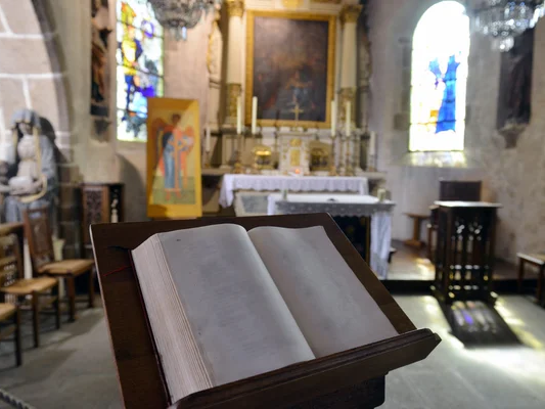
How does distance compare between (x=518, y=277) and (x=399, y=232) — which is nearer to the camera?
(x=518, y=277)

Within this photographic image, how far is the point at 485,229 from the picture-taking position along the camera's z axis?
4.08 meters

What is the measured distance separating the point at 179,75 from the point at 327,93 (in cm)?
286

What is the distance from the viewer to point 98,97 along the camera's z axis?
5.24 metres

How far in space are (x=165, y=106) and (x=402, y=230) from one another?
184 inches

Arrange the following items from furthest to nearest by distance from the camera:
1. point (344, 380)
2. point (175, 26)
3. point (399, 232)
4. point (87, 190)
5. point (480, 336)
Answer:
point (399, 232), point (175, 26), point (87, 190), point (480, 336), point (344, 380)

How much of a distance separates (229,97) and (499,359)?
6300mm

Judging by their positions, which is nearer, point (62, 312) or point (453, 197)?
point (62, 312)

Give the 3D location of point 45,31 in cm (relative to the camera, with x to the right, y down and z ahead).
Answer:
(-224, -171, 407)

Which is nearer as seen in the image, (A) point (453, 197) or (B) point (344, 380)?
(B) point (344, 380)

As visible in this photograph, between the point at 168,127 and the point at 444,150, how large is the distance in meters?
4.70

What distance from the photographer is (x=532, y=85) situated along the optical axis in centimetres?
499

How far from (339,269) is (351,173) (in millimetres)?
6679

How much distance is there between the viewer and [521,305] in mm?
4012

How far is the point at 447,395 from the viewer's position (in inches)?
91.8

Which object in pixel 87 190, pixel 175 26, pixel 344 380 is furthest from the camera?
pixel 175 26

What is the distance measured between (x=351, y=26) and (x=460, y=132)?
294 centimetres

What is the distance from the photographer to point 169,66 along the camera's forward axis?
296 inches

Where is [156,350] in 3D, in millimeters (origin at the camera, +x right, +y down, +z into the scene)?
(-176, 222, 627)

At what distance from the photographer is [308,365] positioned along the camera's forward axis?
0.60 m

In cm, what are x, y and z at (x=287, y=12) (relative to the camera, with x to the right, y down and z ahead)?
(30, -371, 793)

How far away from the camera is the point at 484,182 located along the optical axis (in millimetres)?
6055

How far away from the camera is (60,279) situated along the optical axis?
162 inches
